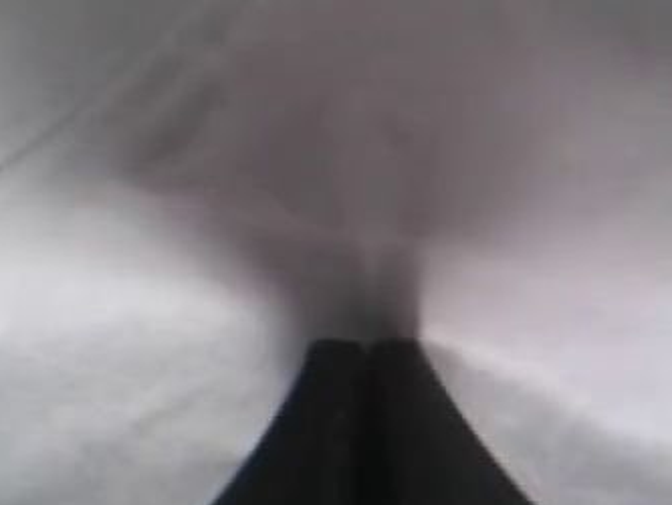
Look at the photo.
Query: So how far away from us is the surface at (214, 23) in this picture? Report lengths in centimeters. Digits only.
Result: 11.1
Query: Is the camera more than 24 cm away from the surface at (628, 168)? True or false?
Result: false
Query: Looking at this photo, what's the depth of the surface at (594, 33)? Report lengths in centimeters. Digits only.
Result: 10.5
Query: What's the camera depth reading for the surface at (664, 162)? Report lengths in centimeters. Digits only.
Result: 10.7
Query: Give the depth of the surface at (227, 372) relative to the camera. Report lengths in centimeters. Digits only.
Result: 12.4
Query: Determine the distance from the surface at (227, 372) to the surface at (376, 299). Report lengths in centimeters. Digits only.
Result: 2.1
